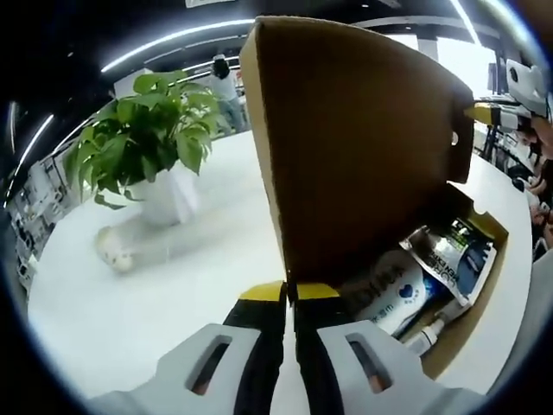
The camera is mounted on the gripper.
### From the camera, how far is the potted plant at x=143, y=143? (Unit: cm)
It's 22.1 cm away.

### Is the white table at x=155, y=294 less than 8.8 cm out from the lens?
no

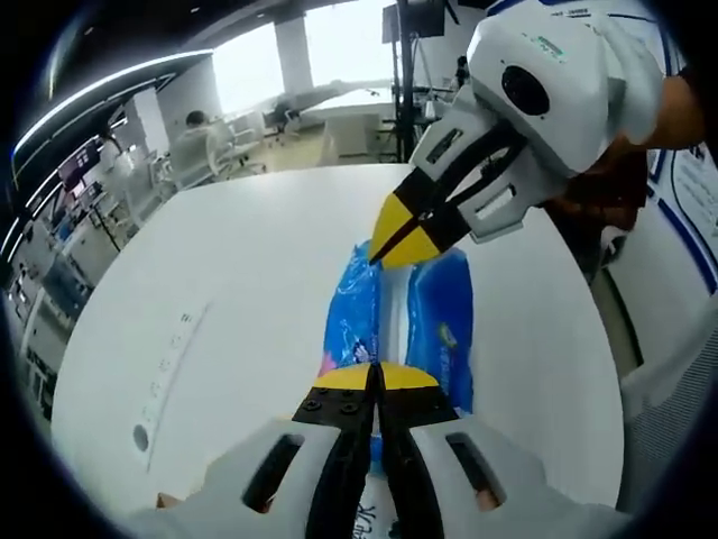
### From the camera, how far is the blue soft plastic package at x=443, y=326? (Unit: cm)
It's 13.9 cm away.

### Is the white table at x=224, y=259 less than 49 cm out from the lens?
yes

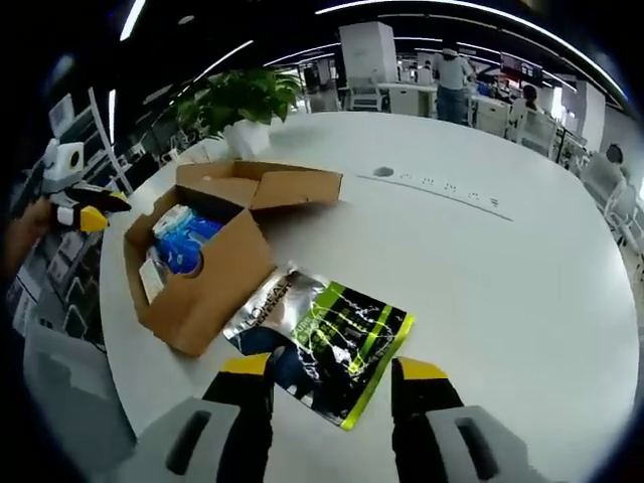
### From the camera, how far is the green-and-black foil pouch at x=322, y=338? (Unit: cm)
It's 18.6 cm away.

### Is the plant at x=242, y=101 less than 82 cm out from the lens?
yes

